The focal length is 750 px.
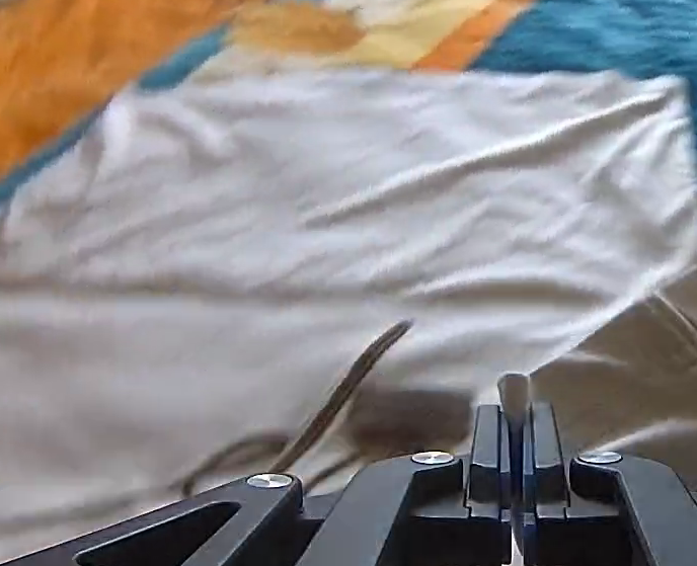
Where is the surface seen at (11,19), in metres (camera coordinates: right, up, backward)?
(-0.541, 0.388, -1.040)

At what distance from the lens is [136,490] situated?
0.869 ft

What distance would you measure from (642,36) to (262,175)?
35.6 cm

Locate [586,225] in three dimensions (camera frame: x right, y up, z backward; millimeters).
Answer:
(115, 28, -355)

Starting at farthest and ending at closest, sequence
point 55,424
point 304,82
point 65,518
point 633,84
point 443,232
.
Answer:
point 304,82 > point 633,84 > point 443,232 > point 55,424 > point 65,518

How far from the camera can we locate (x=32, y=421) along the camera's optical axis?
0.306 metres

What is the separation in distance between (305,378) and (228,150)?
22.7cm

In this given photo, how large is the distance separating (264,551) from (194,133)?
461 millimetres

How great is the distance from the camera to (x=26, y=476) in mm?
278

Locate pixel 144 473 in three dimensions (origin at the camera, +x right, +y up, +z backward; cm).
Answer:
(-7.9, -7.0, -27.2)

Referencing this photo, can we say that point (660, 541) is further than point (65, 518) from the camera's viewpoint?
No

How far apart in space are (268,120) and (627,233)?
0.866 ft

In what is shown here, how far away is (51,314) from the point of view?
37.1 cm

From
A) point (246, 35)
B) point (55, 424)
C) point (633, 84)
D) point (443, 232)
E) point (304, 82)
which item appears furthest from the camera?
point (246, 35)

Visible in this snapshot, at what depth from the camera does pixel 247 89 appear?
559 mm

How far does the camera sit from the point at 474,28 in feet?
2.084

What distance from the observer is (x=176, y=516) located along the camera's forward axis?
8.6 cm

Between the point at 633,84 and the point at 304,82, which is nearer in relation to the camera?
the point at 633,84

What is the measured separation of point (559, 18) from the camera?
63.8cm

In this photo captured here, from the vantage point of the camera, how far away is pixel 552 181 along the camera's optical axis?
39.1cm

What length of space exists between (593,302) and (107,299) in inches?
9.26

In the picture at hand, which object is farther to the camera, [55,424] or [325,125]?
[325,125]

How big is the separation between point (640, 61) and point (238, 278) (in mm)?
357
